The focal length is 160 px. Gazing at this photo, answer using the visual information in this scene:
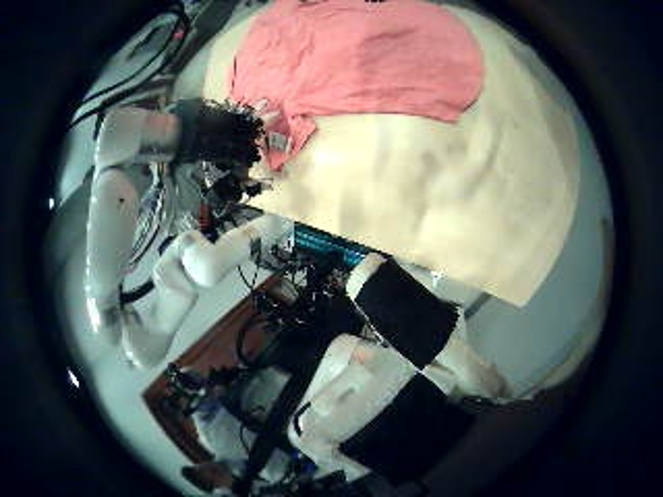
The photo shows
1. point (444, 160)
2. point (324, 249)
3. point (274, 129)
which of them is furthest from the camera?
point (324, 249)

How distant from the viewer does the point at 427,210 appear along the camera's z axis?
0.26 meters

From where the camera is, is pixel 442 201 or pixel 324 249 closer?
pixel 442 201

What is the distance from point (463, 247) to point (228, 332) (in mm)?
1859

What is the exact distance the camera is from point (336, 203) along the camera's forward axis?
13.88 inches

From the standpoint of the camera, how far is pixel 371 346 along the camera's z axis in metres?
0.19

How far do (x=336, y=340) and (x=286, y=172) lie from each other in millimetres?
385

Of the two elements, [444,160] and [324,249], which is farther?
[324,249]

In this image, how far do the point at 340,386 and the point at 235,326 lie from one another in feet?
5.50

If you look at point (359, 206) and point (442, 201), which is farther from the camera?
point (359, 206)

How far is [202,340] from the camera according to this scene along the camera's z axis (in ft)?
3.65

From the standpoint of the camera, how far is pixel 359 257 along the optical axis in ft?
1.48

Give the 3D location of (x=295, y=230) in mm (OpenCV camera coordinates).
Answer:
(-108, -46, 527)

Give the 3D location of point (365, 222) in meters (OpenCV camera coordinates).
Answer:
(0.087, -0.048, 0.340)

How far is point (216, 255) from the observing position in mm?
317

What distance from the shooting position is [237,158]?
0.803 feet

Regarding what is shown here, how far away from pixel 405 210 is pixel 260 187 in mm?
325

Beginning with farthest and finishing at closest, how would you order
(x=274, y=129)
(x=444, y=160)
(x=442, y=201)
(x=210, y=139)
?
1. (x=274, y=129)
2. (x=442, y=201)
3. (x=444, y=160)
4. (x=210, y=139)

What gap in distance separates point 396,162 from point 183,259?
1.648 ft

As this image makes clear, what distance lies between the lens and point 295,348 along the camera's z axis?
0.60m

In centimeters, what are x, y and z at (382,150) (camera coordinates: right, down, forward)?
(10.3, -17.5, 25.3)

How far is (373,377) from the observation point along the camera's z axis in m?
0.15

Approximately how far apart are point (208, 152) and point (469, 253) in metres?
0.52
